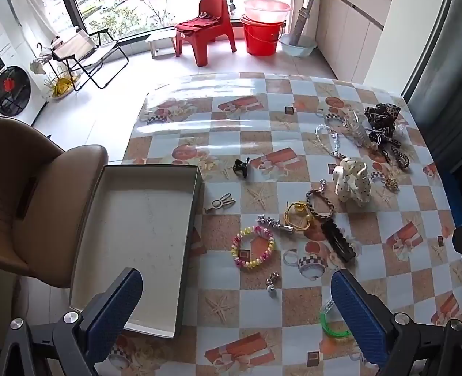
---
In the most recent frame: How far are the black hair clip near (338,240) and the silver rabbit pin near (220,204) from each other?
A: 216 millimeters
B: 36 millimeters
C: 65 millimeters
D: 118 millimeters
A
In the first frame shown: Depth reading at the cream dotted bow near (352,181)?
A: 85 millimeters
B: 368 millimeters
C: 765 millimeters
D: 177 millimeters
B
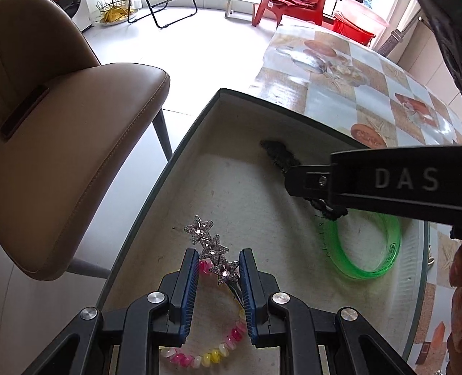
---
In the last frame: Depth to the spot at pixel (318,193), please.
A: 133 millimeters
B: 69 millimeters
A
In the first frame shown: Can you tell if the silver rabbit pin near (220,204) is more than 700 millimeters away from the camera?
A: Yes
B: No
B
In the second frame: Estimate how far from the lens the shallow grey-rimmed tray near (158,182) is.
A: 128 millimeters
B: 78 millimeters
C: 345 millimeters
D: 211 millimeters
A
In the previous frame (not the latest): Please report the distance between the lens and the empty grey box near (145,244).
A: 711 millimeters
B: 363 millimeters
B
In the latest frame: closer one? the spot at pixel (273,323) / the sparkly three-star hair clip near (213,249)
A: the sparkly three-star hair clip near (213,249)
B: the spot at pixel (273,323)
B
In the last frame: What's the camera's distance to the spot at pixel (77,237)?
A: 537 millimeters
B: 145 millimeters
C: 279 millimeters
C
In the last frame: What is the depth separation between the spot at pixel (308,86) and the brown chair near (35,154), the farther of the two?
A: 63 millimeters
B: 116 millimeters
A
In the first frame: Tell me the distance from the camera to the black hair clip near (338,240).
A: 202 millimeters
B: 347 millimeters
B
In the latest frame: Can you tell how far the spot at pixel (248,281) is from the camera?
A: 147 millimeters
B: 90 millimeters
B
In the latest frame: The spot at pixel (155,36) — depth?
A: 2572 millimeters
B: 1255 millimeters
B
